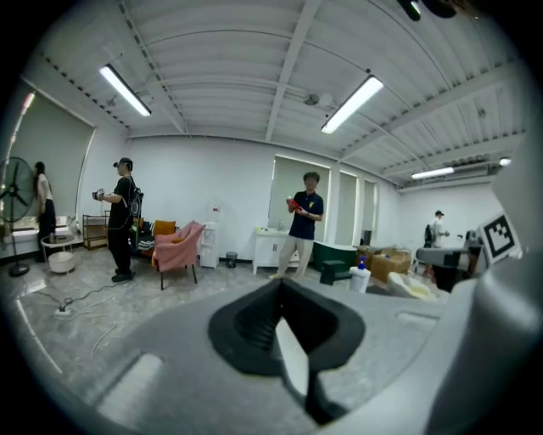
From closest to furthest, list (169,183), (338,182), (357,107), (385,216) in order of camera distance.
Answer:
(357,107)
(169,183)
(338,182)
(385,216)

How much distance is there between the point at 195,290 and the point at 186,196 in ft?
6.12

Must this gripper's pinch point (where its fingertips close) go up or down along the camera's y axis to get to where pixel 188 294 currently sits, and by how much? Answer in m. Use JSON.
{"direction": "down", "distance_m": 0.924}

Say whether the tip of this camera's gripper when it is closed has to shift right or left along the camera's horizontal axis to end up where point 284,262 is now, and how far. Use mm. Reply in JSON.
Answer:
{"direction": "right", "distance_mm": 88}

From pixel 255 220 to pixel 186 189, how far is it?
1.63 meters

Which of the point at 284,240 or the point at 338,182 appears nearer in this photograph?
the point at 284,240

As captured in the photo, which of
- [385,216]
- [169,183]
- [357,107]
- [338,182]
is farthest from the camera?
[385,216]

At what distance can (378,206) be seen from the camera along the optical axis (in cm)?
345.0

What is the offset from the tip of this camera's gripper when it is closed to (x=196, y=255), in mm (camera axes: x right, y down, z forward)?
(-1204, 529, 1531)

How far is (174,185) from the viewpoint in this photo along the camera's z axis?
224.9cm

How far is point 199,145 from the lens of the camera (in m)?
2.36

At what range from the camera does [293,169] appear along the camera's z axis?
9.659 feet

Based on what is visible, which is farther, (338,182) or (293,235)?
(338,182)

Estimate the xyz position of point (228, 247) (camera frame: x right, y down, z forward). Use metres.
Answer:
(-1.026, 0.666, 2.507)

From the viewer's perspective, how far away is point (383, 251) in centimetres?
243.3

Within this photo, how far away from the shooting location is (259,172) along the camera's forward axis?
269.1 cm

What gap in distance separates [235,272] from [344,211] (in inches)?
119.10

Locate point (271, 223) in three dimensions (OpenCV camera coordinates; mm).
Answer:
(-157, 183, 2782)

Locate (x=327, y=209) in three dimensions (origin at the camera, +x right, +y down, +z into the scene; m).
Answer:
(1.276, -0.157, 3.171)

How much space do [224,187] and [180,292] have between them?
2.02 metres

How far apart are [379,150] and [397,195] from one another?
8.490ft

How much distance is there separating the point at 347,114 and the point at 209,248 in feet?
9.78

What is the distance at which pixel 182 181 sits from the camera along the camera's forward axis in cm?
229.5

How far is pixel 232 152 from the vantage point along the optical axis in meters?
2.54

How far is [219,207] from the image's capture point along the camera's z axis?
224.1 centimetres

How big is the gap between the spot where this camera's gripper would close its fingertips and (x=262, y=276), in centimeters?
222.4

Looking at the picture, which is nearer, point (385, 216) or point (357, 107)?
point (357, 107)
